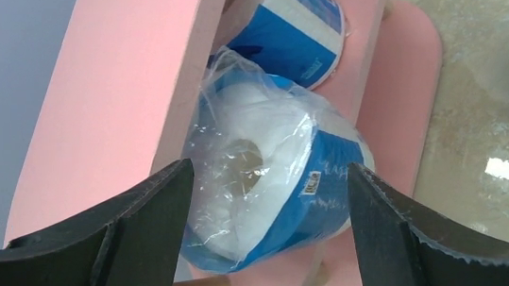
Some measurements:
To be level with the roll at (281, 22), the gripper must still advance 5.5 in.
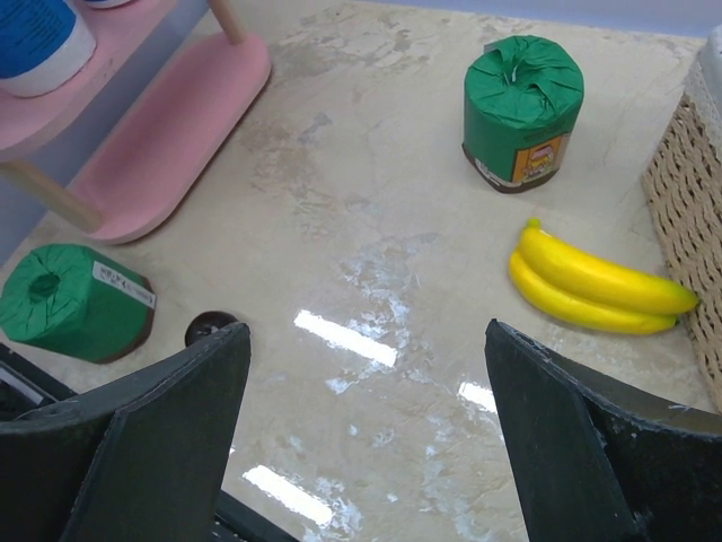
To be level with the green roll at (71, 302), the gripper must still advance 7.1 in.
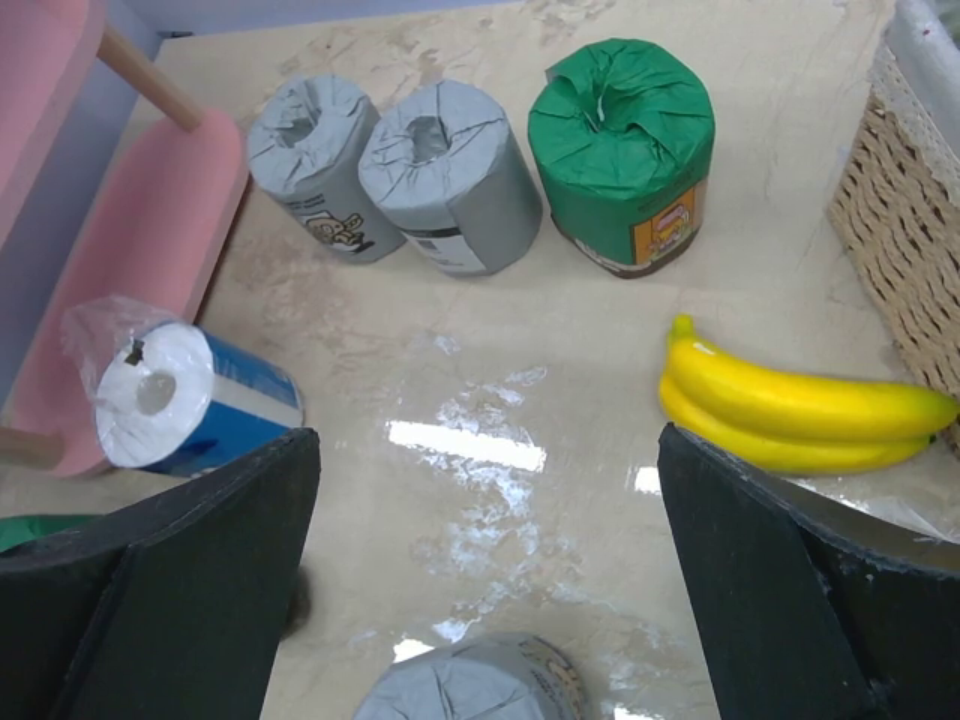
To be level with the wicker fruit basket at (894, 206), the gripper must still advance 7.6 in.
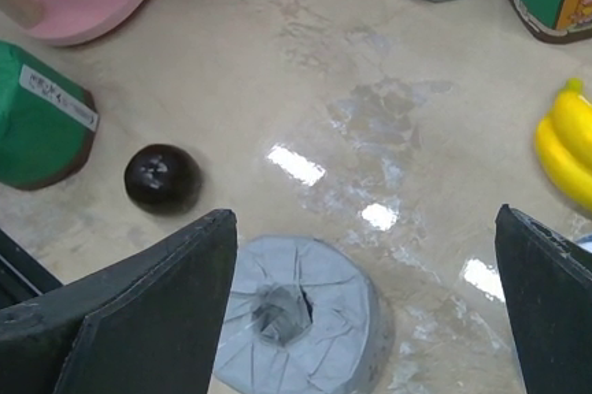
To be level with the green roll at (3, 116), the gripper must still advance 8.5 in.
